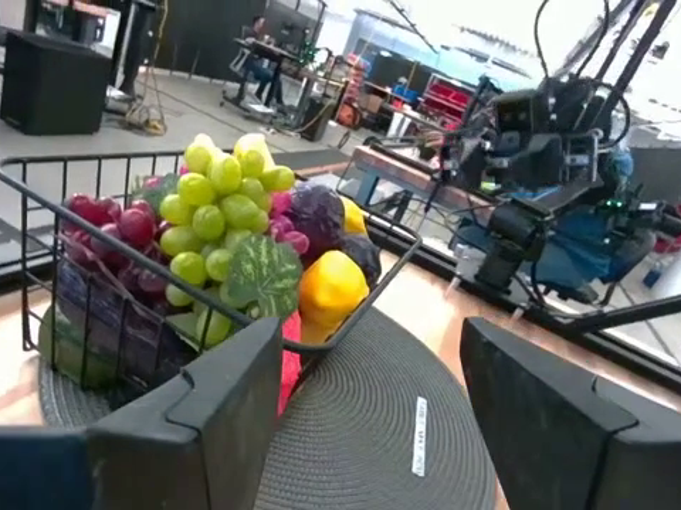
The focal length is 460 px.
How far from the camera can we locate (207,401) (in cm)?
6.5

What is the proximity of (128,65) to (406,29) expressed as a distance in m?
2.652

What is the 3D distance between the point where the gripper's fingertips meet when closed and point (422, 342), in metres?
0.425

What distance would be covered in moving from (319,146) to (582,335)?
470.3 cm

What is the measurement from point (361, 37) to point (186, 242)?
4858 mm

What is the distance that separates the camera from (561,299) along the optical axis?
0.749 meters

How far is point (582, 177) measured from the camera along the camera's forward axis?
54.6 cm

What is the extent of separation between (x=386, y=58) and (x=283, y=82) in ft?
3.738

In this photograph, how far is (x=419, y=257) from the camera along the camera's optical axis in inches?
29.87

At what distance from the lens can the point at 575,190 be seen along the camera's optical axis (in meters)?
0.548

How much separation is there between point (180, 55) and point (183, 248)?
17.471ft

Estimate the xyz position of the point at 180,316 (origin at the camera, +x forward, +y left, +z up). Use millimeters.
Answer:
(246, 86, -33)

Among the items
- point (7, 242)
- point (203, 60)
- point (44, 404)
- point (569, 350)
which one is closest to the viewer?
point (44, 404)

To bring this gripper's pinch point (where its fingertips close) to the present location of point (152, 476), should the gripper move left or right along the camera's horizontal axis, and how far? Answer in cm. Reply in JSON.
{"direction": "left", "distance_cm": 2.9}

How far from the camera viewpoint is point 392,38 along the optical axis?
14.759ft

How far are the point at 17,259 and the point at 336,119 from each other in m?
4.860

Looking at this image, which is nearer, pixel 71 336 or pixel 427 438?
pixel 71 336

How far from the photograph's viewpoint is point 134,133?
367.1 centimetres

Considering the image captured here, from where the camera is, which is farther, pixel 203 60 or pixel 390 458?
pixel 203 60

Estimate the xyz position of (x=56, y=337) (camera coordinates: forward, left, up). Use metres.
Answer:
(0.277, 0.173, -0.051)

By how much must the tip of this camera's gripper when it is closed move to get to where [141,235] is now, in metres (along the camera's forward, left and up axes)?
(0.151, 0.123, 0.031)

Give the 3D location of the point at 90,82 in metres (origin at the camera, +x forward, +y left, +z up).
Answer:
(3.061, 1.677, 1.155)

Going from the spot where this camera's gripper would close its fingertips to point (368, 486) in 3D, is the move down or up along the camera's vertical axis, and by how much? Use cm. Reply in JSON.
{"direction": "down", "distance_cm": 13.3}

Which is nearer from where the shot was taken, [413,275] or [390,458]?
[390,458]

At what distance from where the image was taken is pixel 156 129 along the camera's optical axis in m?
3.929

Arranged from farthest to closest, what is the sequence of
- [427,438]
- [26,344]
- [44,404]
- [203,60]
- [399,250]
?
[203,60], [399,250], [427,438], [26,344], [44,404]

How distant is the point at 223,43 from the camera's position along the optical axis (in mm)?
4880
